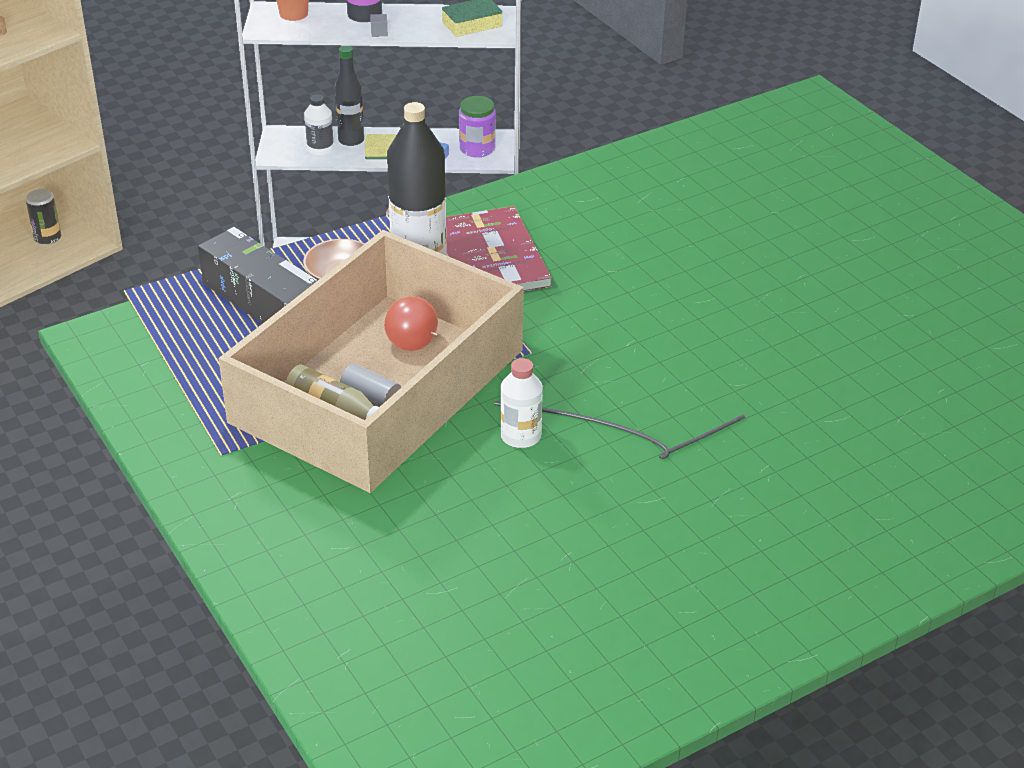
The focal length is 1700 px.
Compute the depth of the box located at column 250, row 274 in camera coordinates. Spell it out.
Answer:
nine feet
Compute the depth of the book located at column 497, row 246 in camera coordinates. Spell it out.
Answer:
nine feet
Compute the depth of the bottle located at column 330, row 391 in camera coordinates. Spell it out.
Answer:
eight feet
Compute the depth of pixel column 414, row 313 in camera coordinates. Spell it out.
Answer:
eight feet
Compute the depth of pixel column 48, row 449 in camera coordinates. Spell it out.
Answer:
twelve feet
